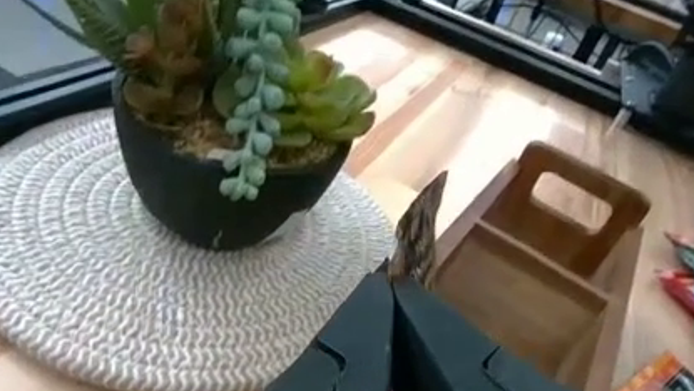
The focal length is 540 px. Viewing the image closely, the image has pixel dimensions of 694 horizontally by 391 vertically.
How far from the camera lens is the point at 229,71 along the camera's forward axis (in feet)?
0.657

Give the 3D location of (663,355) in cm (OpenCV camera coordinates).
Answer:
(16.2, 8.2, 27.3)

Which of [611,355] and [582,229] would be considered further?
[582,229]

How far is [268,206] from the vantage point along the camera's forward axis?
0.212 m

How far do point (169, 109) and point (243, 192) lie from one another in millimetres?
43

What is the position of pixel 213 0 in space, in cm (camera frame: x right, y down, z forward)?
(-4.6, -6.7, 18.9)

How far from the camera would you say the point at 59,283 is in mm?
199

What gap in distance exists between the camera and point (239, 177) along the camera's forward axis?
7.27 inches

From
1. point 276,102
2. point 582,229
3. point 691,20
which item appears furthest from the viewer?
point 691,20

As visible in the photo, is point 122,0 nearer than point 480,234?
Yes

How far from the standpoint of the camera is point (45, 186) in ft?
0.783

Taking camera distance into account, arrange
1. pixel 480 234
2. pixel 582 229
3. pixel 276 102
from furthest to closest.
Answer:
1. pixel 582 229
2. pixel 480 234
3. pixel 276 102

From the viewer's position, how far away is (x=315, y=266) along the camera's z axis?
247 mm

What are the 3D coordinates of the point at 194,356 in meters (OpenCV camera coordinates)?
(-0.054, 0.057, 0.191)

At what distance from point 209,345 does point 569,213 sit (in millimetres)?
242

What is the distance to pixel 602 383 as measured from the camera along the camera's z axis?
0.180 meters

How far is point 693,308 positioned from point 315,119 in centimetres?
25.9

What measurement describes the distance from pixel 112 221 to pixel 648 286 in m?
0.305

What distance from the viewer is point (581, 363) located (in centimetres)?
20.2

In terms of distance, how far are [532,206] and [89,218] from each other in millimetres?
226

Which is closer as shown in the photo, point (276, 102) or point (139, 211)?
point (276, 102)

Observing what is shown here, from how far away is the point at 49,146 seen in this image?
261 millimetres

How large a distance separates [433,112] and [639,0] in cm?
121.4
